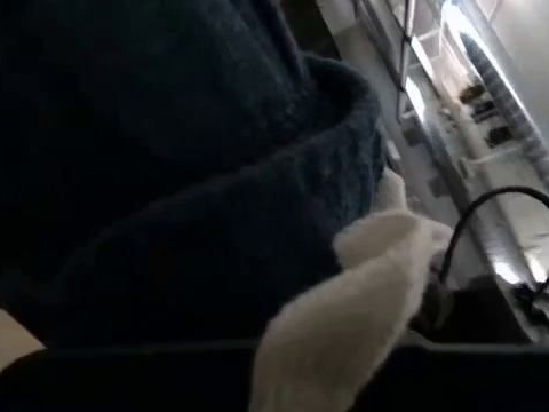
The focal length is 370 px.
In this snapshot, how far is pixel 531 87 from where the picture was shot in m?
2.699

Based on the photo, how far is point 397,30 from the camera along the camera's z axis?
14.829 ft

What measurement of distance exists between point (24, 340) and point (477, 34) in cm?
345.6

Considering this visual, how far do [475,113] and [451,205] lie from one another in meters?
0.983

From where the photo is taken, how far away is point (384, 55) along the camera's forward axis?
4573mm

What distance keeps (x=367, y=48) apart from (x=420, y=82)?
0.850 metres

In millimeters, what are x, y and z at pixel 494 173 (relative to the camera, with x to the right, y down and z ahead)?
(2022, -298, 3456)

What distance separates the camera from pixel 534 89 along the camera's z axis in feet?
8.814

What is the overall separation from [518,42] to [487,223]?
1632mm

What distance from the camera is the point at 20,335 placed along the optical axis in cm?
25.9

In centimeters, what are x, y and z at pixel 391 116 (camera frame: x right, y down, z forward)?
(139.8, -107.1, 447.9)

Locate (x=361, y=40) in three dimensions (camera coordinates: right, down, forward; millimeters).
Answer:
(1090, -2064, 4669)

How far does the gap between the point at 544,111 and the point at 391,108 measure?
6.474 ft

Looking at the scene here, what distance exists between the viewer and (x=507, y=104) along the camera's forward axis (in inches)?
109.81

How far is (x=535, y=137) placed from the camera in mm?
2605

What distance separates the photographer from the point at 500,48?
2814mm

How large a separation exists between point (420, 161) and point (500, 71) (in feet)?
5.192

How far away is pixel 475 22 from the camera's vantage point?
2906mm
